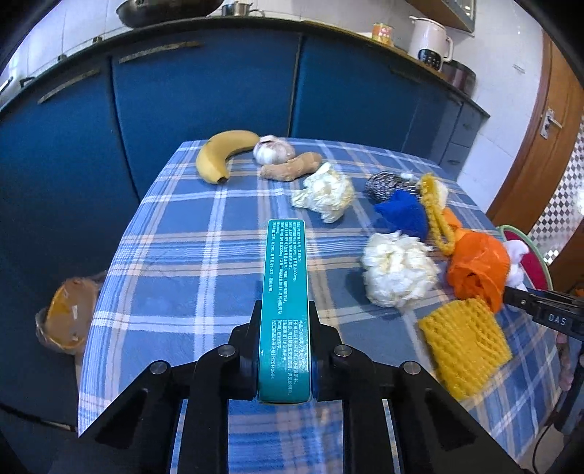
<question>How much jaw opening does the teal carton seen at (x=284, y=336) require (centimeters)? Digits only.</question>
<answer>2</answer>
